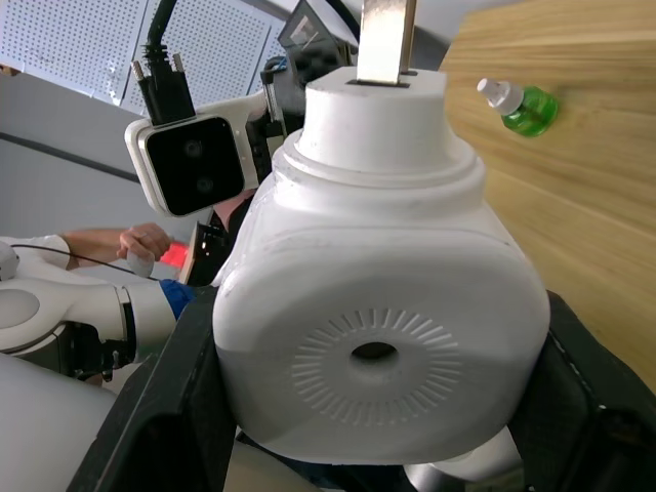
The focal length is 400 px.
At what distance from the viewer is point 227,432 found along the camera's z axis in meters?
0.079

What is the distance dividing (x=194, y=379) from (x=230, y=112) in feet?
0.505

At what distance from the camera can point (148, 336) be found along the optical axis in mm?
323

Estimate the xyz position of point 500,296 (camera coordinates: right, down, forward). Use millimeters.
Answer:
(27, 8, 63)

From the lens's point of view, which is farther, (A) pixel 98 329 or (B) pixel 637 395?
(A) pixel 98 329

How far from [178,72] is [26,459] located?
0.659ft

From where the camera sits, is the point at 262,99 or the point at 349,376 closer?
the point at 349,376

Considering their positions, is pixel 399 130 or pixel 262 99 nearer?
pixel 399 130

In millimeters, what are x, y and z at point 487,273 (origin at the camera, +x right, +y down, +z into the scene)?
(25, 4, 61)

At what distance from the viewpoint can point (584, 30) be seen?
38.2cm

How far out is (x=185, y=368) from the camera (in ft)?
0.214

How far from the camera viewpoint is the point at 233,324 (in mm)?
64

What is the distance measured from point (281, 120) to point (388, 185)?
0.503ft

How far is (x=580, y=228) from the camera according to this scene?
33.0 cm

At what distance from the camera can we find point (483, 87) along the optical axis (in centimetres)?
37.3

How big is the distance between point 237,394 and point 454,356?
0.040 m

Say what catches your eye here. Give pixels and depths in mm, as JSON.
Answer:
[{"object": "white cap", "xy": [506, 98], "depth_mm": 375}, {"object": "heater", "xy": [379, 309], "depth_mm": 64}]

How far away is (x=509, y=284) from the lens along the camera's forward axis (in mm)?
62
